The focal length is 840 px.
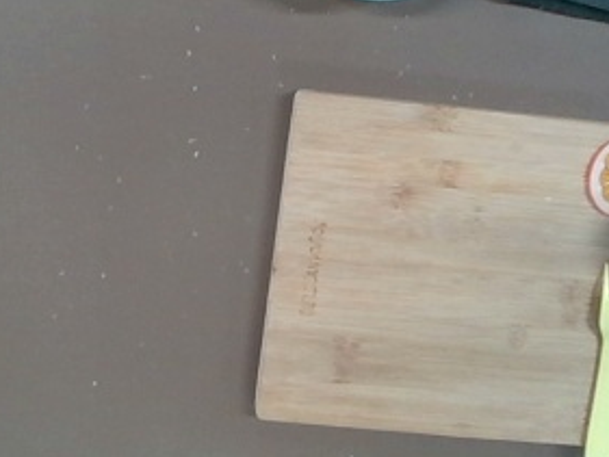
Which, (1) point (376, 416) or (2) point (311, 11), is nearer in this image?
(2) point (311, 11)

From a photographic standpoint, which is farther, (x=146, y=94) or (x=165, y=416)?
(x=165, y=416)

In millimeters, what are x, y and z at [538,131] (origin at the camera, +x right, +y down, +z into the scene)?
(156, -66, 579)

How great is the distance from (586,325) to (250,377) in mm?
242

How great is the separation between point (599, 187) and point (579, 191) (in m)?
0.013

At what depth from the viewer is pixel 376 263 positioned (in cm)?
59.1

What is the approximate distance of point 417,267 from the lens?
595 mm

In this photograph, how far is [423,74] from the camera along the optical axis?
574 millimetres

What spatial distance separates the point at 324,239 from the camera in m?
0.582

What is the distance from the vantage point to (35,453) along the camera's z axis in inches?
24.27

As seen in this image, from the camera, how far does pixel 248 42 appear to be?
0.554 metres

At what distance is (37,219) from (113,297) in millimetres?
77

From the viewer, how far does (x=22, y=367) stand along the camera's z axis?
1.958 ft

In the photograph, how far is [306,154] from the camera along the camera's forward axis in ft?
1.855

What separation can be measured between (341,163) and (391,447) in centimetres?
22.6

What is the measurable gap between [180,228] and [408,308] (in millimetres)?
169

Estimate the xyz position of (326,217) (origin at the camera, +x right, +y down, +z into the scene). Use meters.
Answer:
(0.014, -0.008, 0.578)

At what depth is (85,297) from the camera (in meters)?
0.589

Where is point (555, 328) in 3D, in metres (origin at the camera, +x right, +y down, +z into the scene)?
(0.177, 0.070, 0.618)

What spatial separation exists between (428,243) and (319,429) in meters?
0.165

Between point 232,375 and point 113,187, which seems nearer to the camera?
point 113,187
